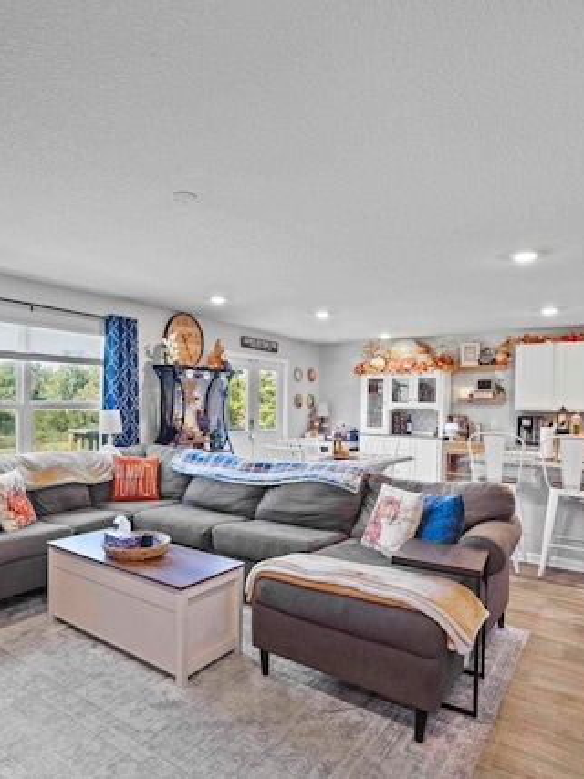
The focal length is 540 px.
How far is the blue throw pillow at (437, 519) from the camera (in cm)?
302.1
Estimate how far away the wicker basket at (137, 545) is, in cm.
286.1
